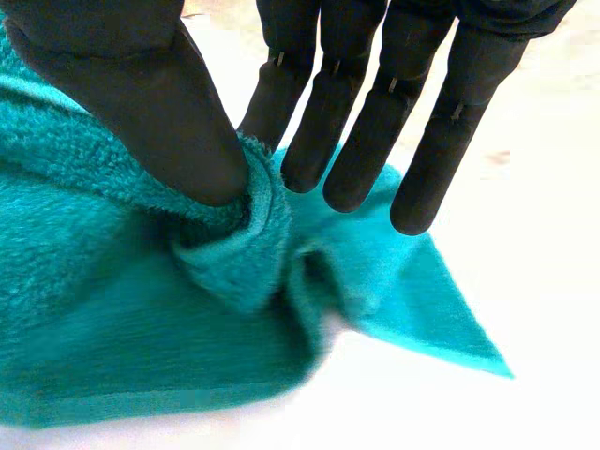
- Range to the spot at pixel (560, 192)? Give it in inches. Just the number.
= 20.5
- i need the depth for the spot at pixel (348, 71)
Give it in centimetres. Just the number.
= 12.9
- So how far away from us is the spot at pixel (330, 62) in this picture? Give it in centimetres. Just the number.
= 12.8
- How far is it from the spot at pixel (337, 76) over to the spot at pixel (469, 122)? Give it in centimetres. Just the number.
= 4.6
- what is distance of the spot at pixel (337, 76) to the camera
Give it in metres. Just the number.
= 0.129
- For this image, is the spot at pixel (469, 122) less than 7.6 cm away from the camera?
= No
